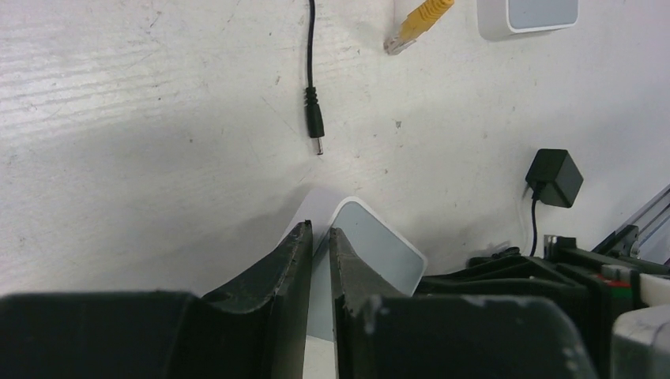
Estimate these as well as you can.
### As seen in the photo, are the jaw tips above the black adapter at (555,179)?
no

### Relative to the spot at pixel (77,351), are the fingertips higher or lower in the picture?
higher

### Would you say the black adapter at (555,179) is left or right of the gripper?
right

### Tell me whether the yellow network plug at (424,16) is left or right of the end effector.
right

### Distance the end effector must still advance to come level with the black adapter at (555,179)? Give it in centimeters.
11.6 cm

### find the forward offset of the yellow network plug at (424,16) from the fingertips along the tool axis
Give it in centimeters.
10.5 cm

